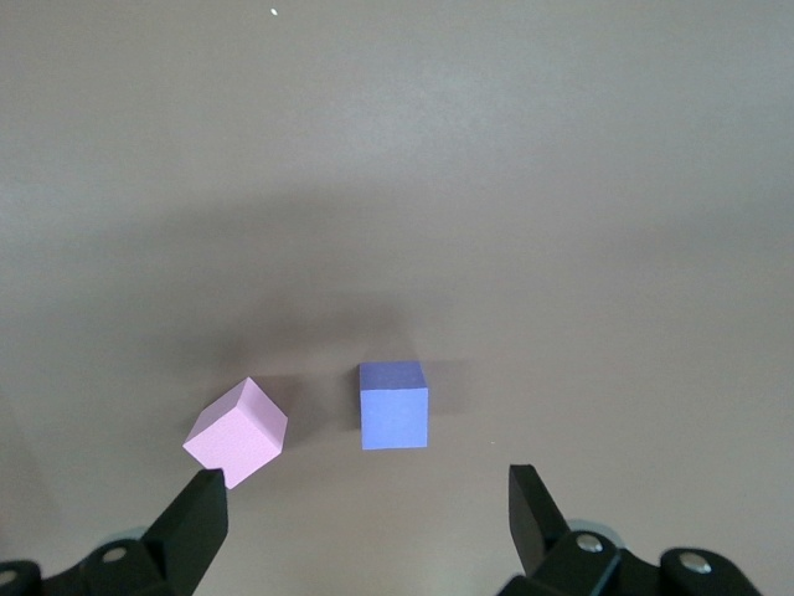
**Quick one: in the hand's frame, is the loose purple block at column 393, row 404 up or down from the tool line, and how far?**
Down 6.2 cm

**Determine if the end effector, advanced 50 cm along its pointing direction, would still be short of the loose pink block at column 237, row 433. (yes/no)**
No

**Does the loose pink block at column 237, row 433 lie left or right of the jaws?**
Left

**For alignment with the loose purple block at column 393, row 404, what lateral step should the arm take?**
Right 0.8 cm

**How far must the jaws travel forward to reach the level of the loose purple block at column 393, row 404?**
25.5 cm

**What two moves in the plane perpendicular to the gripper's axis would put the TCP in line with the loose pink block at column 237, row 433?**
Left 12.7 cm; down 8.5 cm

